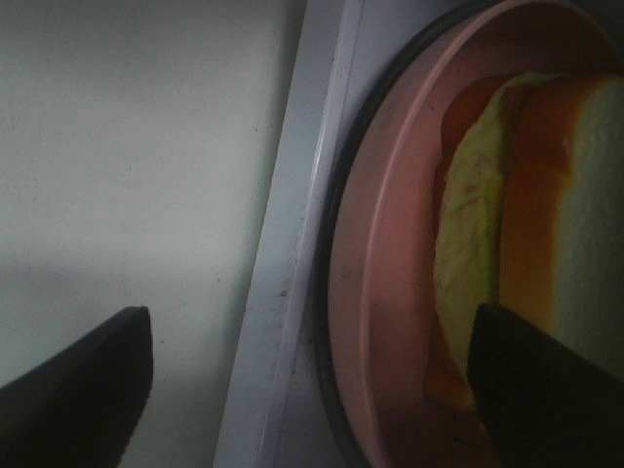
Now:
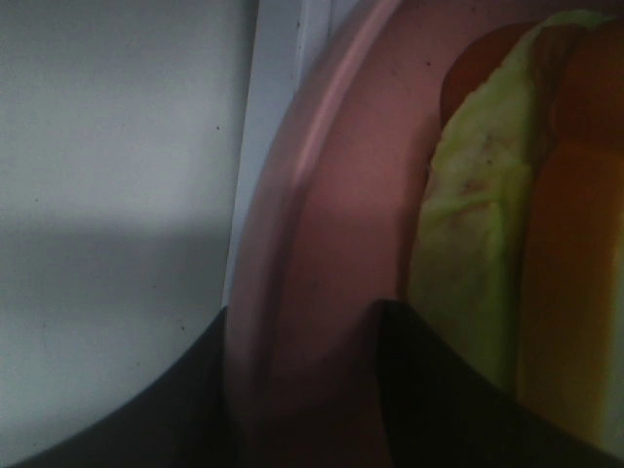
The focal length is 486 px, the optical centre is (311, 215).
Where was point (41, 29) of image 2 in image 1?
[148, 58]
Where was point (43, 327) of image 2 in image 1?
[125, 273]
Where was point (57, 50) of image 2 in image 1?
[156, 73]
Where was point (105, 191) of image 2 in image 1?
[178, 177]
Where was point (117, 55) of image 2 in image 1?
[195, 80]
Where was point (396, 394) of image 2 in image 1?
on the gripper
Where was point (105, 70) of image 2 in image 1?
[187, 90]
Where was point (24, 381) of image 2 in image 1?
[108, 313]
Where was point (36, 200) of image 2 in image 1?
[132, 178]
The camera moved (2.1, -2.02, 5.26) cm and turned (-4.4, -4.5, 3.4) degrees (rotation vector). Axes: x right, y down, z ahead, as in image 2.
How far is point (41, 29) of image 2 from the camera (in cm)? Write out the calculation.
Match in image 1: (148, 58)
Lens distortion: small
Without the rotation = (148, 58) rotated by (4.4, 4.5, -3.4) degrees = (176, 29)
Shift in x = 176 - 41 = 135 px
Pixels from centre = 176 - 311 = -135 px
Depth = (focal length * move right - pixels from centre * move ahead) / shift = (486 * 2.1 - (-135) * 5.26) / 135 = (1020.6 - (-710.1)) / 135 = 1730.7 / 135 = 12.8 cm
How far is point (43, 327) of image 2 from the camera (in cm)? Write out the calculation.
Match in image 1: (125, 273)
Lens distortion: small
Without the rotation = (125, 273) rotated by (4.4, 4.5, -3.4) degrees = (171, 244)
Shift in x = 171 - 43 = 128 px
Pixels from centre = 171 - 311 = -140 px
Depth = (focal length * move right - pixels from centre * move ahead) / shift = (486 * 2.1 - (-140) * 5.26) / 128 = (1020.6 - (-736.4)) / 128 = 1757 / 128 = 13.7 cm
